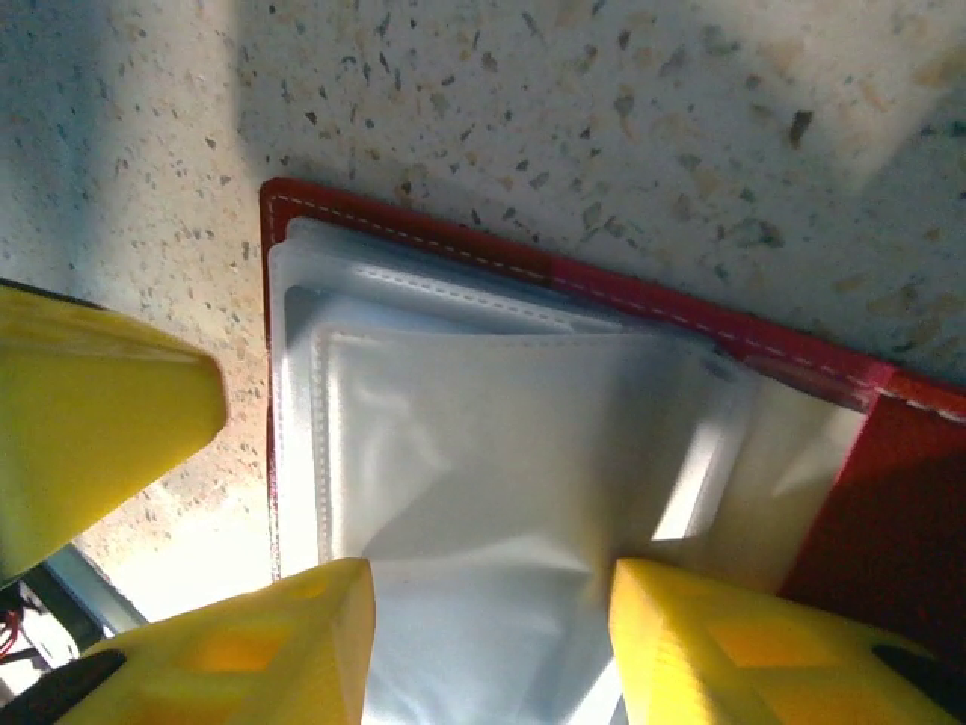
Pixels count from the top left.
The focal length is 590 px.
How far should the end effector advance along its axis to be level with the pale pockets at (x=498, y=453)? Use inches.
0.4in
